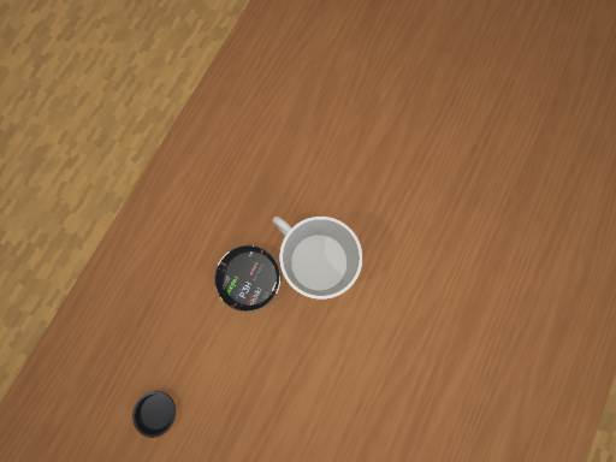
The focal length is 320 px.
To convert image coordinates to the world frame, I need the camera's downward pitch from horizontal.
80°

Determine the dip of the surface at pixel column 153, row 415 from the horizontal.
0°

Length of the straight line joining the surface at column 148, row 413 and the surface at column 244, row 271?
235 millimeters

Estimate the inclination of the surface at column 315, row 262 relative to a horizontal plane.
0°

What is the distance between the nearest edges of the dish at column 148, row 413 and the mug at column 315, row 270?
233 millimeters

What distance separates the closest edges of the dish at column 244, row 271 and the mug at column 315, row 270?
12 millimeters

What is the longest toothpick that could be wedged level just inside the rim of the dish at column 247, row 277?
92 millimeters

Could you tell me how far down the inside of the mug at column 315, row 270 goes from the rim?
93 millimeters

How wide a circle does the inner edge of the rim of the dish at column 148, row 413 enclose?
52 millimeters

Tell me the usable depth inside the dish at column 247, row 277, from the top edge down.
21 millimeters

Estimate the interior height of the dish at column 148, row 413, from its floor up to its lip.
9 millimeters

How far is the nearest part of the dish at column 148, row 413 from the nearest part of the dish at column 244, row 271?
147 millimeters

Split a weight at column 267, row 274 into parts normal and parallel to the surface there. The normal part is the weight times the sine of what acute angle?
90°

